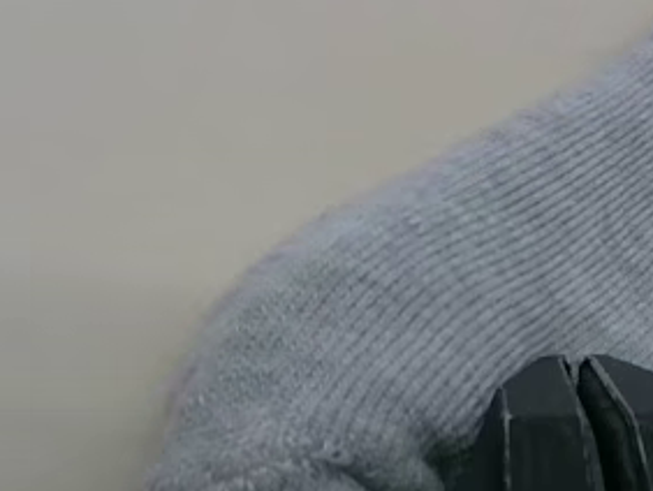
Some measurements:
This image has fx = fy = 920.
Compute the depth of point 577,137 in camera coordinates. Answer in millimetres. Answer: About 116 mm from the camera.
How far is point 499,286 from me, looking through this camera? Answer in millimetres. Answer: That's 100 mm.
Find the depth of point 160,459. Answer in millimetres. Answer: About 85 mm.
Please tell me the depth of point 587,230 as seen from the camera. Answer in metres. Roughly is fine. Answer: Depth: 0.11 m.
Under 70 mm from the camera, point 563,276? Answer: No.
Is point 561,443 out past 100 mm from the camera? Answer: No.
